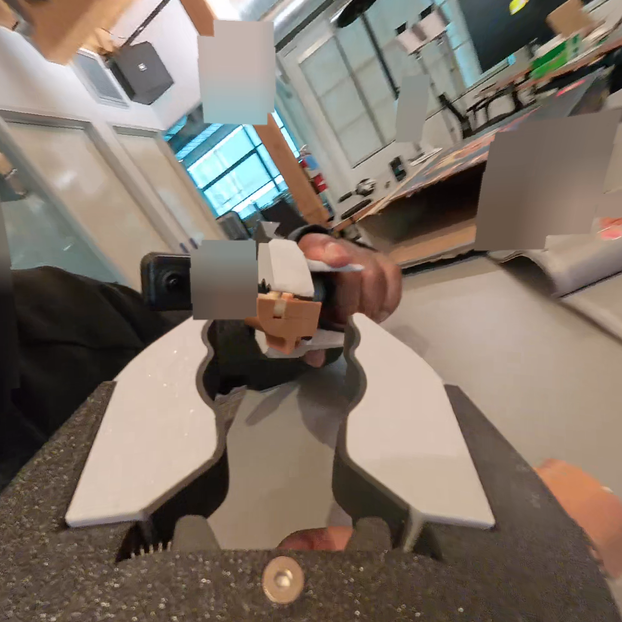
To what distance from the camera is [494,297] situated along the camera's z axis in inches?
12.64

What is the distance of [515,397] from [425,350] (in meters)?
0.097

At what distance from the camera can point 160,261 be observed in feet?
0.831

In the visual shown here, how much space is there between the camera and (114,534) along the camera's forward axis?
0.052 metres

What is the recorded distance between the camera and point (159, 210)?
3.300 m

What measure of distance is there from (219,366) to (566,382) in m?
0.338

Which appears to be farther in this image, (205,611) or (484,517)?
(484,517)

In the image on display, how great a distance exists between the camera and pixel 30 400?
10.33 inches

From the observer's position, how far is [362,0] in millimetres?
2931

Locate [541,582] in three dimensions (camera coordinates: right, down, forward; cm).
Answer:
(3.5, 4.3, 5.3)

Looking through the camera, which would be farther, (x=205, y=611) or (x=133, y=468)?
(x=133, y=468)

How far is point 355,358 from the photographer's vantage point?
0.102 m

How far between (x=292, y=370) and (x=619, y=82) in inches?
139.83

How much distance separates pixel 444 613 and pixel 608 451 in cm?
16.5

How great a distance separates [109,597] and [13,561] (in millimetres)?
20

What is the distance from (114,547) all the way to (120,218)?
10.888 ft

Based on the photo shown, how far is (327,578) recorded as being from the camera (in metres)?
0.047

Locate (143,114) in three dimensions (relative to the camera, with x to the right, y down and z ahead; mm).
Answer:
(-1901, -2147, 3930)

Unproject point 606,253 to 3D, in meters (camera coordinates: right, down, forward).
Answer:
(0.192, -0.034, 0.250)

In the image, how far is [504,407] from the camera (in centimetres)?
21.1
